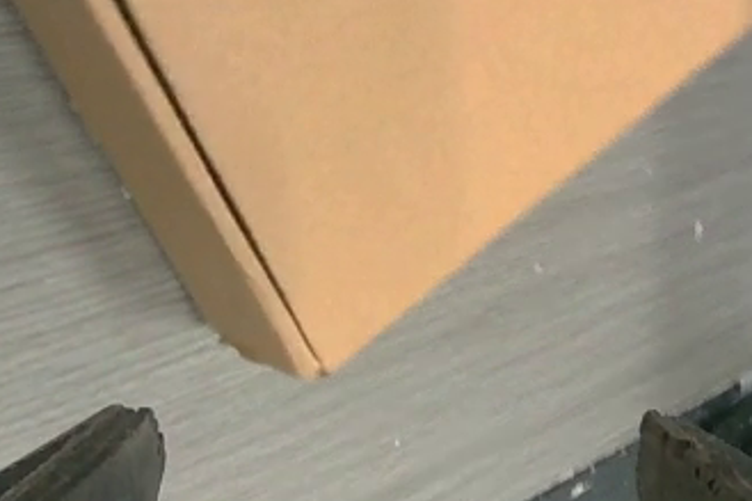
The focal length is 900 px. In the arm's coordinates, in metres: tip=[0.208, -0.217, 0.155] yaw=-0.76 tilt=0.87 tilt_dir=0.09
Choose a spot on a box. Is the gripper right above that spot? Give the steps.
Box: pixel (346, 8)
Where the gripper would land: (89, 282)
Error right in the image ≈ 0.045 m
Error up in the image ≈ 0.073 m
Image right, in the arm's axes = (cos(yaw), sin(yaw)) = (cos(-0.76), sin(-0.76)) = (0.725, -0.689)
Image up, in the arm's axes = (-sin(yaw), cos(yaw)) = (0.689, 0.725)
Move = error right · image right + error up · image up = 0.045 · (0.725, -0.689) + 0.073 · (0.689, 0.725) = (0.083, 0.022) m
Target = tip + move = (0.208, -0.217) + (0.083, 0.022) = (0.291, -0.195) m
Length of the move = √(0.083² + 0.022²) = 0.086 m
Lined up (within 0.02 m)? 0.086 ≥ 0.02, so no
